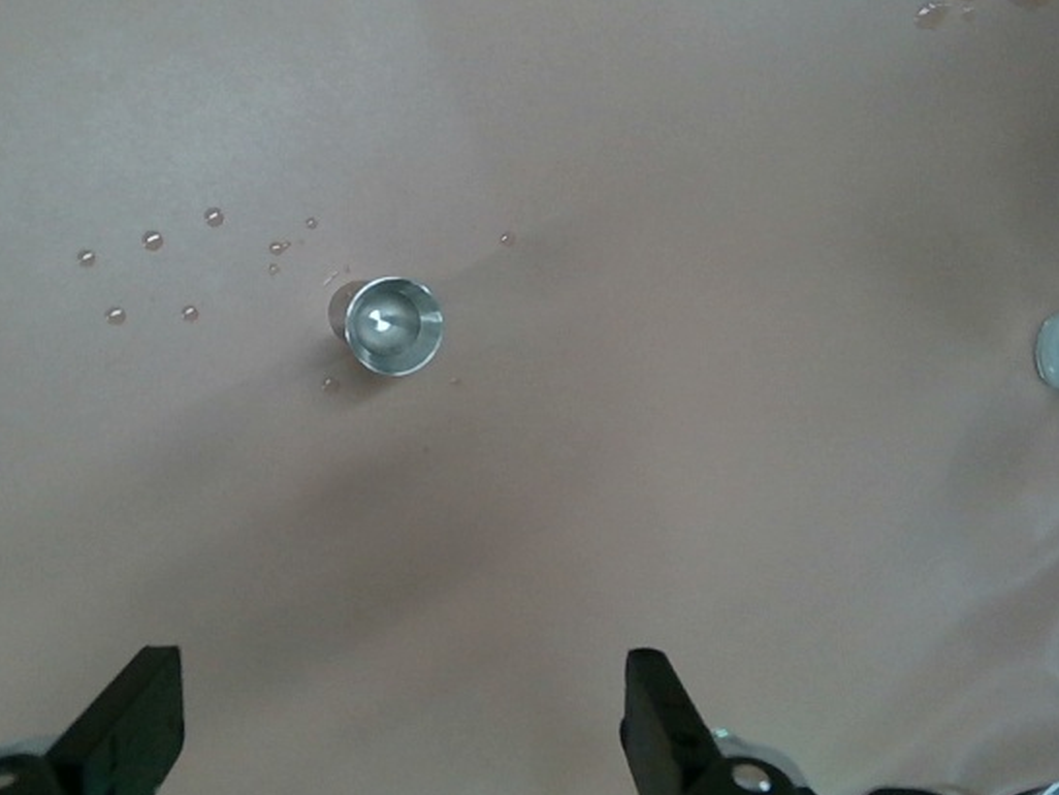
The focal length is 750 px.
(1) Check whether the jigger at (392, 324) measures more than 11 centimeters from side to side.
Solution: No.
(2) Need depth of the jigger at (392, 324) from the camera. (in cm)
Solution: 37.2
